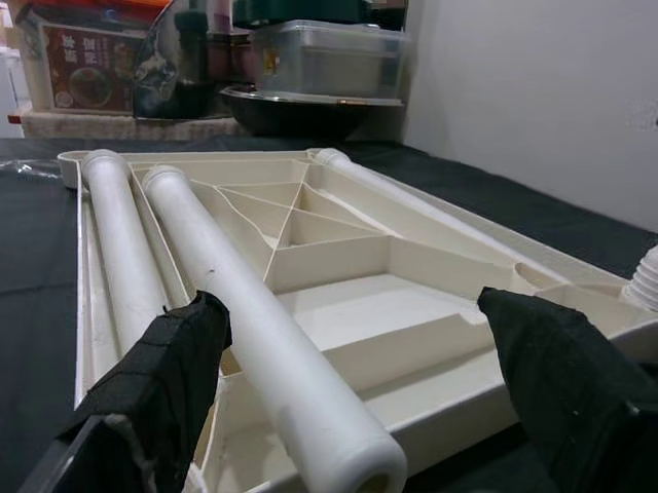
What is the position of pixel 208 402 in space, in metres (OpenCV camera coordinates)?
(-0.027, 0.034, 0.091)

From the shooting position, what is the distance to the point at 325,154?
1.904ft

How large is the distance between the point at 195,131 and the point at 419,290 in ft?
3.19

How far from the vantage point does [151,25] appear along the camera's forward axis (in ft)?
3.33

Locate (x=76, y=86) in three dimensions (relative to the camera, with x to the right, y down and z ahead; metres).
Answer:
(-0.619, -0.387, 1.006)

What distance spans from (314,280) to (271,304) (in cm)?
12.1

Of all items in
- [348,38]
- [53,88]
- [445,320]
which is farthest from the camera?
[53,88]

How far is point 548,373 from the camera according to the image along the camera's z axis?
7.8 cm

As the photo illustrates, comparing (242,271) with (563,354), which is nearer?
(563,354)

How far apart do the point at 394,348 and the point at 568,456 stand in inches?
4.77

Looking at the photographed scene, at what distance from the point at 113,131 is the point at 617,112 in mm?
1059

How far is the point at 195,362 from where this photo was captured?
3.33 inches

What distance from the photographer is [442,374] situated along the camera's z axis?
0.660 ft

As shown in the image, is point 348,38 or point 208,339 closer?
point 208,339

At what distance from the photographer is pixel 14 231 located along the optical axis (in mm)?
356

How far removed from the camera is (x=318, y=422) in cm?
11.9

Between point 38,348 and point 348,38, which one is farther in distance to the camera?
point 348,38

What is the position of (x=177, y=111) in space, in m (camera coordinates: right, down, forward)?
(-0.413, -0.361, 1.110)

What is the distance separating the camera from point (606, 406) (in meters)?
0.06

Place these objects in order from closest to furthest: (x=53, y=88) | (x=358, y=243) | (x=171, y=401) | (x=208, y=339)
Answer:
(x=171, y=401) < (x=208, y=339) < (x=358, y=243) < (x=53, y=88)

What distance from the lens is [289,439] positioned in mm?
122

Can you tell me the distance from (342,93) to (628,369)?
915mm

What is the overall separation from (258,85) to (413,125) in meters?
0.39
